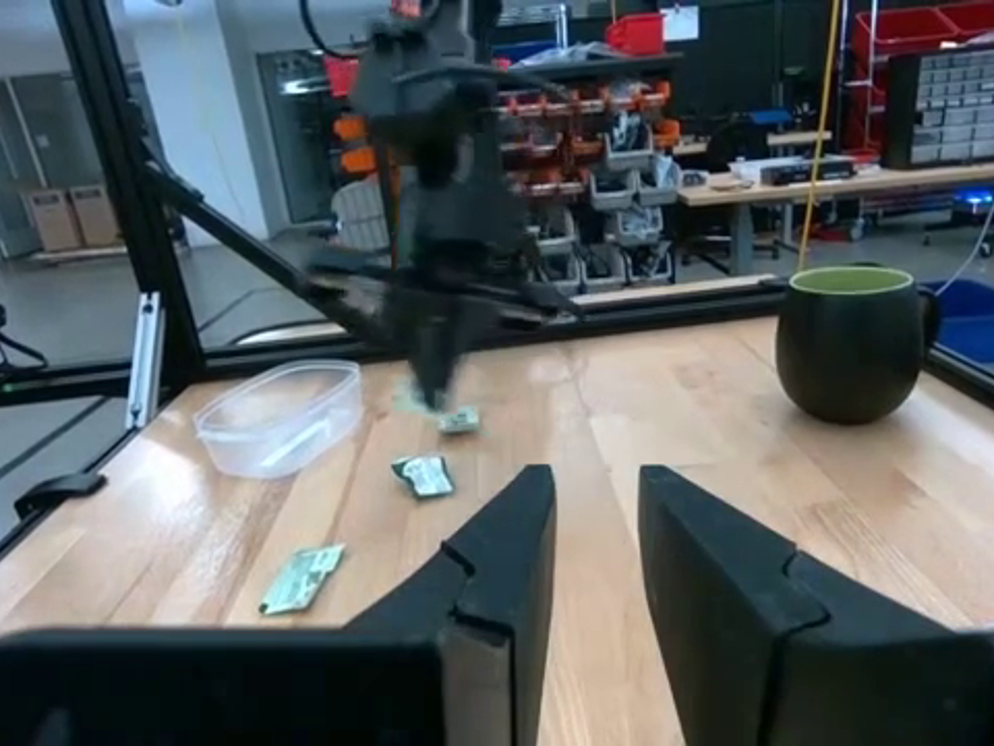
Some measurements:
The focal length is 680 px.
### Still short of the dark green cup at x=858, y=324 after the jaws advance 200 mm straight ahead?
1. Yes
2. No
1. Yes

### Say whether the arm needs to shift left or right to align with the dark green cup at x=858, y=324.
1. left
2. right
2. right

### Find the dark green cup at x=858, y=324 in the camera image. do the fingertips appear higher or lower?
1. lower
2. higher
1. lower

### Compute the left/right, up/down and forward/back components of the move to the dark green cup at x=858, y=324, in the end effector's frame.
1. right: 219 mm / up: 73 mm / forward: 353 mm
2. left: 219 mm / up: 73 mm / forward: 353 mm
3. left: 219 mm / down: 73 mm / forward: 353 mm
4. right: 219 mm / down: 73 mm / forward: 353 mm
4. right: 219 mm / down: 73 mm / forward: 353 mm

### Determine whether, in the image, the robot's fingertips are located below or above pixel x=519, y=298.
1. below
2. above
1. below

